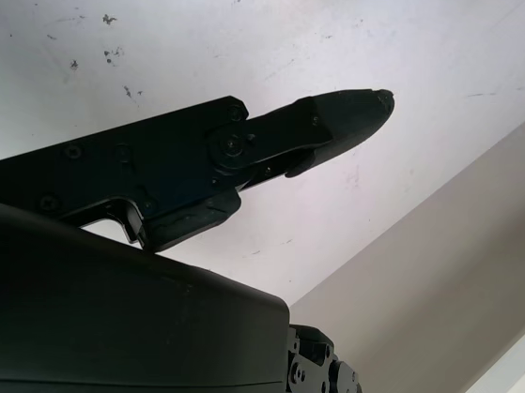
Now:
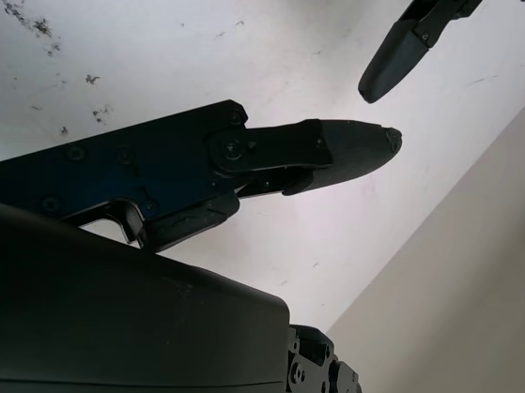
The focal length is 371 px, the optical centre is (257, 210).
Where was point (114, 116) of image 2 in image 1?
[124, 60]
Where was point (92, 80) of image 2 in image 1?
[109, 20]
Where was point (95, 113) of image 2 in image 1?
[106, 53]
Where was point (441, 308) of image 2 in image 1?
[401, 304]
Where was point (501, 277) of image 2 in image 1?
[462, 285]
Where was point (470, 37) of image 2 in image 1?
[476, 51]
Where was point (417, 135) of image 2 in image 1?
[409, 136]
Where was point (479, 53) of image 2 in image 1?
[482, 68]
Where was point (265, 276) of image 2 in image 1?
[241, 243]
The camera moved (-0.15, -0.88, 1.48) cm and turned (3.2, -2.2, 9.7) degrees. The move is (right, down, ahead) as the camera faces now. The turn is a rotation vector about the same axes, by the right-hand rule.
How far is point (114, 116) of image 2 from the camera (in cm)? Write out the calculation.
Same point in image 1: (124, 60)
Lens distortion: small
Corrected for the turn = (124, 60) rotated by (-3.2, 2.2, -9.7) degrees = (121, 108)
Parallax in y = 108 - 116 = -8 px, too small to triangulate
Depth ≈ 20.6 cm
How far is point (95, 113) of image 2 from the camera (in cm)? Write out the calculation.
Same point in image 1: (106, 53)
Lens distortion: small
Corrected for the turn = (106, 53) rotated by (-3.2, 2.2, -9.7) degrees = (103, 104)
Parallax in y = 104 - 113 = -9 px, too small to triangulate
Depth ≈ 19.8 cm
